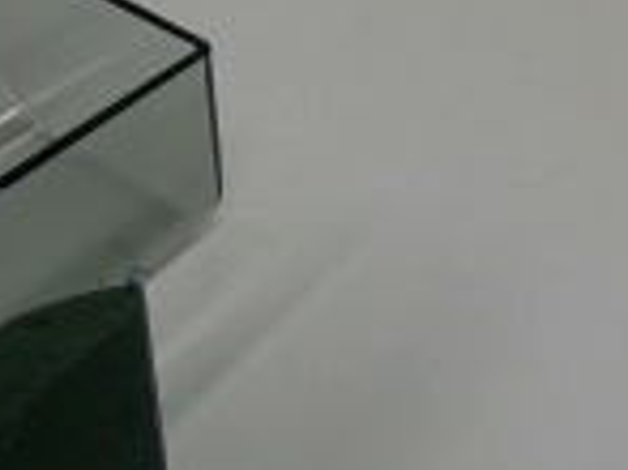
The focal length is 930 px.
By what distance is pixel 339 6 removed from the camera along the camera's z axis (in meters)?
0.25

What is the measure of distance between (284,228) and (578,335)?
0.06 m

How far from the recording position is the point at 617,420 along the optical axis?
16.1 centimetres

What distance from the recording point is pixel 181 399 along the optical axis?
0.17 metres

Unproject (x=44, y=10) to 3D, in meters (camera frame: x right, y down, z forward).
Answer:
(-0.045, -0.039, 0.175)

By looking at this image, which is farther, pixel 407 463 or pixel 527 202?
pixel 527 202

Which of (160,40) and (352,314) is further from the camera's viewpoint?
(352,314)

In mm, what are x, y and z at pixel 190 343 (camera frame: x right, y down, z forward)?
(-21, 20, 177)

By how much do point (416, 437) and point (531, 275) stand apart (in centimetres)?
4.4

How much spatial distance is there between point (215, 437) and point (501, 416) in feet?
0.16

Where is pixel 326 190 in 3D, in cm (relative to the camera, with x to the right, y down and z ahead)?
(0.3, -0.9, 20.2)

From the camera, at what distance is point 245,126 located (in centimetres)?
21.6

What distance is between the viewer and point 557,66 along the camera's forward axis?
229 mm

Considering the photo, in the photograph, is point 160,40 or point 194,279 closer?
point 160,40

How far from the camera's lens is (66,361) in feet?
0.26

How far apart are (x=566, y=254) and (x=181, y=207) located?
0.250 ft

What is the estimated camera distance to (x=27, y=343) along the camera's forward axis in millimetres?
82

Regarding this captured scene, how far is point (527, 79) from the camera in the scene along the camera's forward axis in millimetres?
226

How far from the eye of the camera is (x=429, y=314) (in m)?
0.18

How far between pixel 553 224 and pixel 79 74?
0.10 meters
